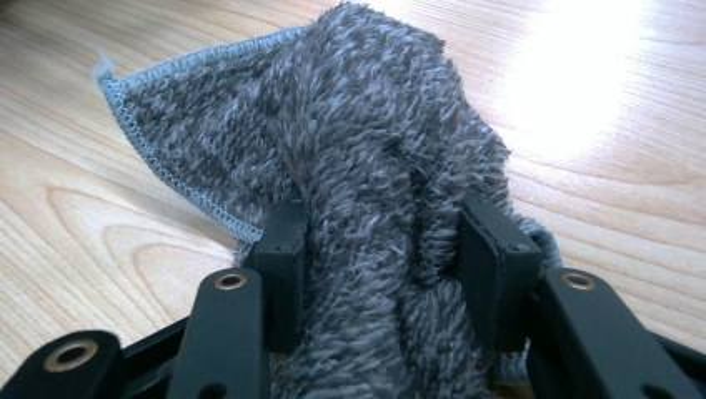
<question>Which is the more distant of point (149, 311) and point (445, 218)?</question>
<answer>point (149, 311)</answer>
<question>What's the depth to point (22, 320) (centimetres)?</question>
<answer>10.7 centimetres</answer>
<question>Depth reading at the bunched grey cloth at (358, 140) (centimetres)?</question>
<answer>8.1 centimetres</answer>
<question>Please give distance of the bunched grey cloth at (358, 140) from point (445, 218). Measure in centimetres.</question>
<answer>2.7 centimetres</answer>
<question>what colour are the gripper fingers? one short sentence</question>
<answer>The gripper fingers are black.</answer>
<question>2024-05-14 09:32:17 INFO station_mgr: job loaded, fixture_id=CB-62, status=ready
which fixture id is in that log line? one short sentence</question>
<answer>The fixture id is CB-62.</answer>
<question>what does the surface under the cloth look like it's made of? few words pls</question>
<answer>Light wood or wood-effect laminate</answer>
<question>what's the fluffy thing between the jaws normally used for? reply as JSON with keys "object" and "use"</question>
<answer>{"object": "cloth", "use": "wiping and cleaning surfaces"}</answer>
